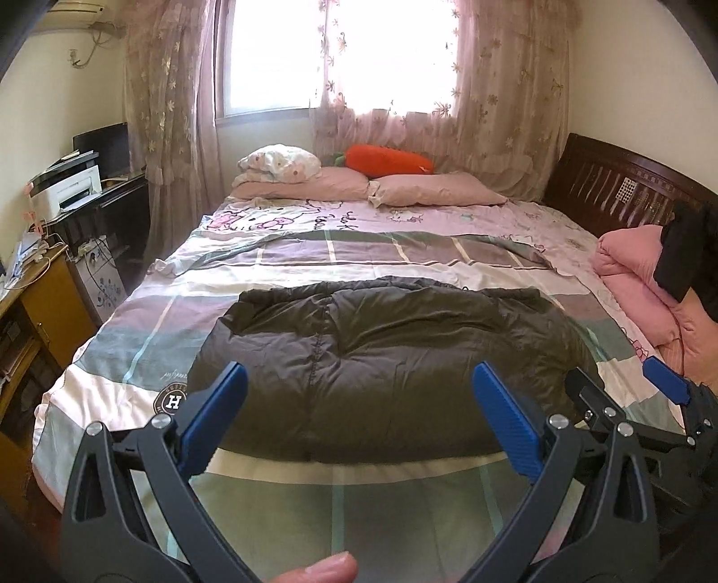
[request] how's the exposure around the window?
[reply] The window is blown out to white by bright daylight, while the rest of the room is still readable.
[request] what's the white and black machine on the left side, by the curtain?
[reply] It looks like a printer.
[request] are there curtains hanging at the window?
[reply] Yes, pinkish patterned ones.
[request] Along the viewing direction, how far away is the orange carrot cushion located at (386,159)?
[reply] 132.7 centimetres.
